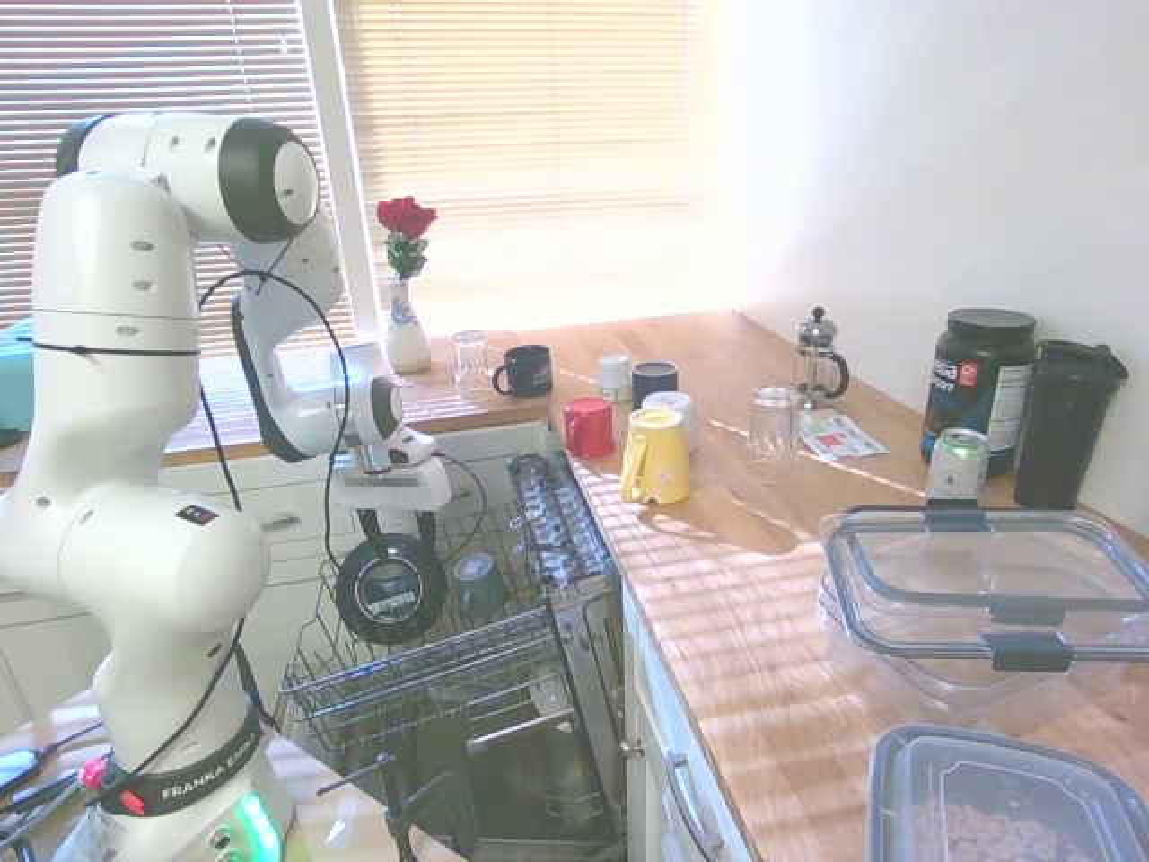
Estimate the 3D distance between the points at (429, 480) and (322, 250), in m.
0.381
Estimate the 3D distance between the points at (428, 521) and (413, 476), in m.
0.083
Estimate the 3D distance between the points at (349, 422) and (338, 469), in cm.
20.3
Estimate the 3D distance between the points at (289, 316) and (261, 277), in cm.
5.6
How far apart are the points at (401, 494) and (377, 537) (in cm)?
11.1
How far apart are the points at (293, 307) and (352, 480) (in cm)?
38.9
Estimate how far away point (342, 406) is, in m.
0.916
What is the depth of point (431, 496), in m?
1.040
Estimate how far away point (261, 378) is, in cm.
85.6
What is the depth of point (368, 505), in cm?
110.8
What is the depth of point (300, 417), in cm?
91.2
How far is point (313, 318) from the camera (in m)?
0.794
